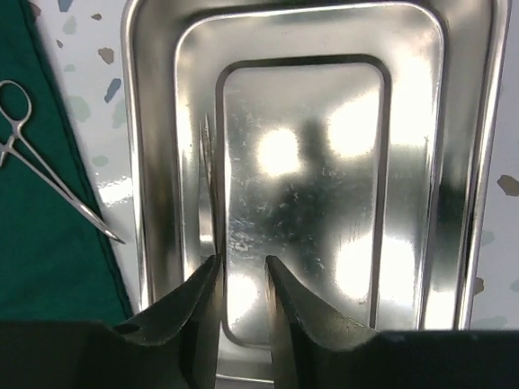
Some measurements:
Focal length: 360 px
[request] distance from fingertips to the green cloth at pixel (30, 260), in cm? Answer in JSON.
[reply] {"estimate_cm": 17.6}
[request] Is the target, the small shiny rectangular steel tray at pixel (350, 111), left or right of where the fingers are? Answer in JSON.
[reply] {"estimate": "right"}
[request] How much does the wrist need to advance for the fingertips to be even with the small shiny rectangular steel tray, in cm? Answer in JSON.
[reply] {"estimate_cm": 8.4}
